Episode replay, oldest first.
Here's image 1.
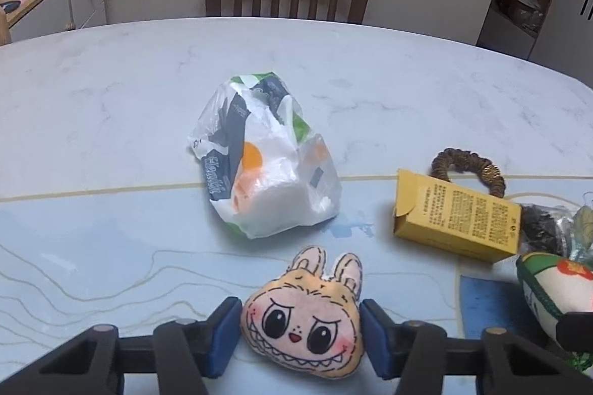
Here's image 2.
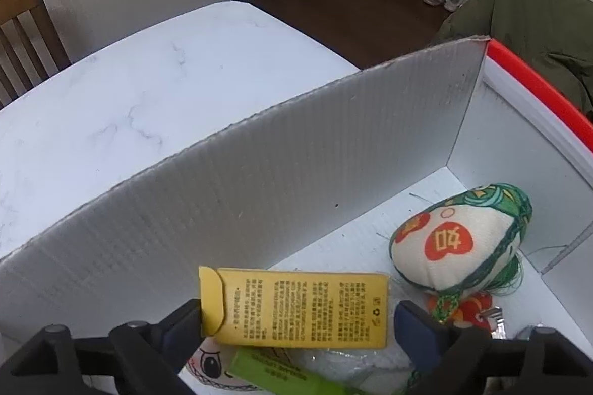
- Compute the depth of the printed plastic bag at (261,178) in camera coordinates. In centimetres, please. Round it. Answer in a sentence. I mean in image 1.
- The distance from the camera to the printed plastic bag at (261,178) comes out to 18 centimeters.
